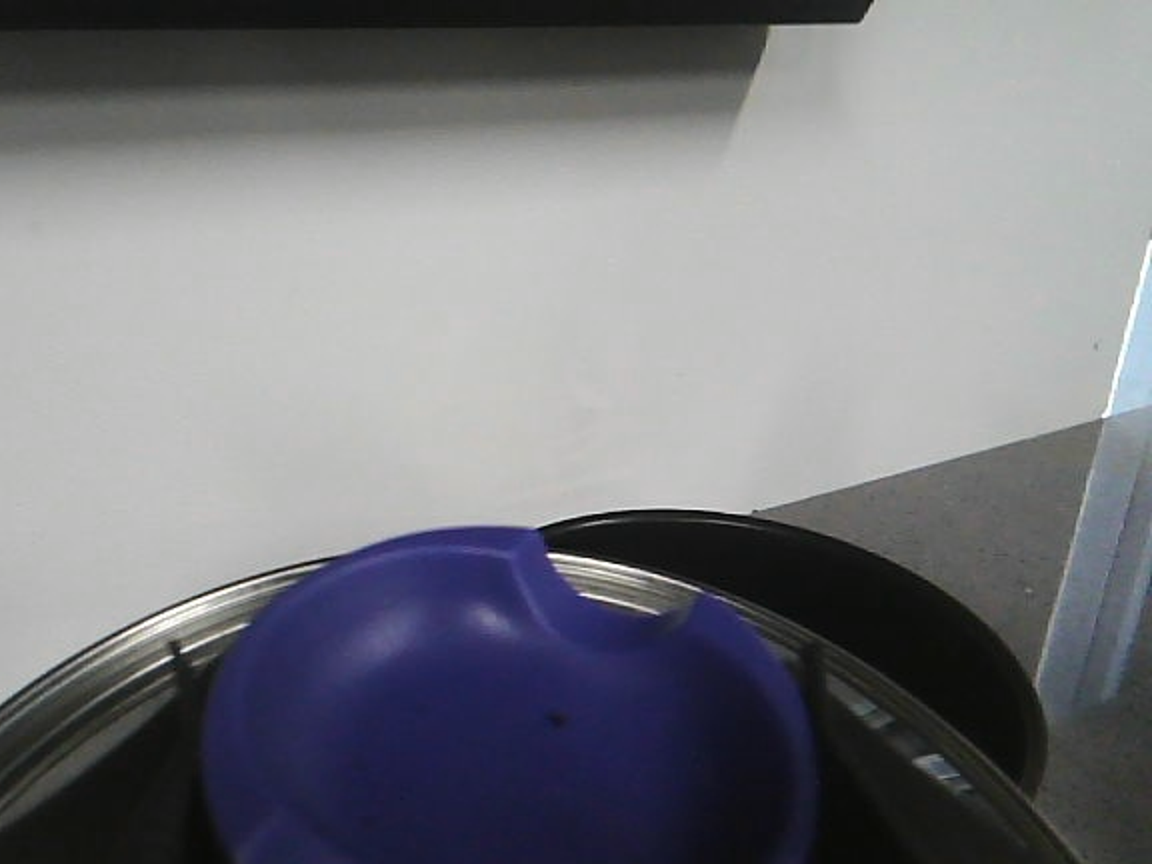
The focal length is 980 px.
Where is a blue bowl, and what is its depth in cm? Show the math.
Pixel: (465, 759)
Edges: (205, 744), (811, 744)
Size in the image = 811 - 205 = 606 px
True size ≈ 5.6 cm
Distance from the camera = focal length * true size / size in the image = 980 * 5.6 / 606 = 9.1 cm
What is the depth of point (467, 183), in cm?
46.6
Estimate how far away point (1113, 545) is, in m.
0.60
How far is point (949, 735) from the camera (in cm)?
16.5
